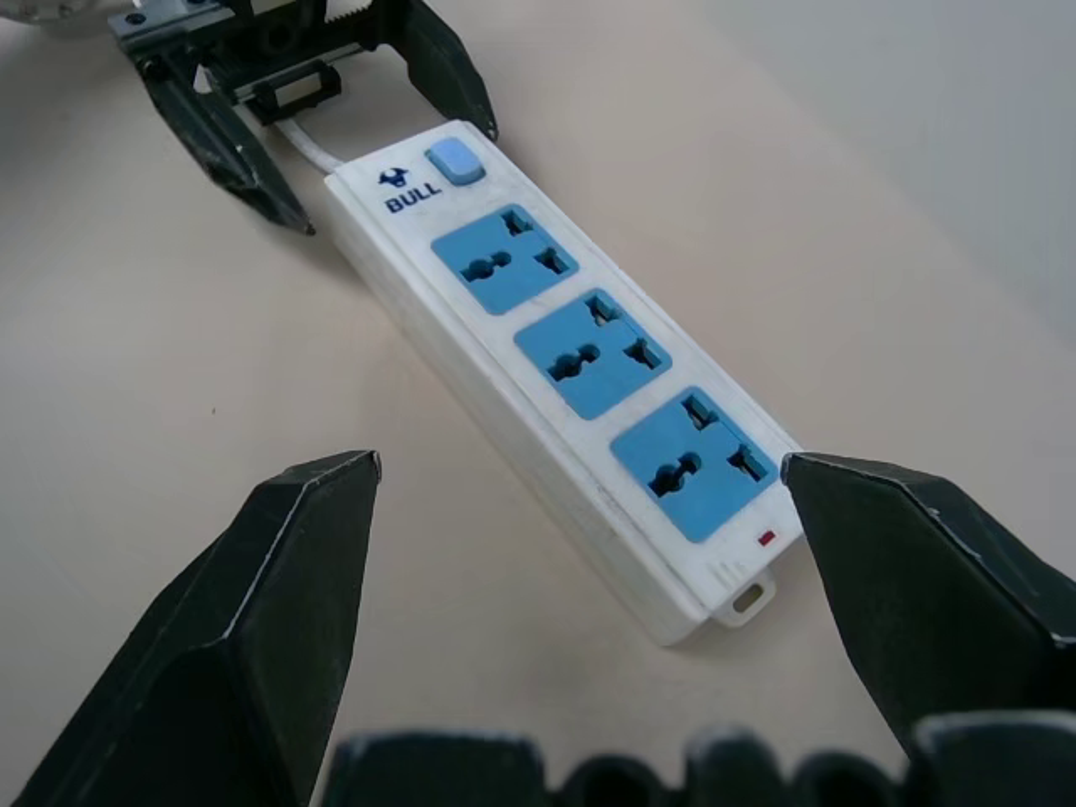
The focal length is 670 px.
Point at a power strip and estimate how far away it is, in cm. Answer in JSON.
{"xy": [648, 453], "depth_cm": 17.7}
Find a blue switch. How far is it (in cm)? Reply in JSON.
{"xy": [461, 167], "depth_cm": 21.7}
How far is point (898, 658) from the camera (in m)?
0.08
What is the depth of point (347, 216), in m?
0.21
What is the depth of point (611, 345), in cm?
19.3
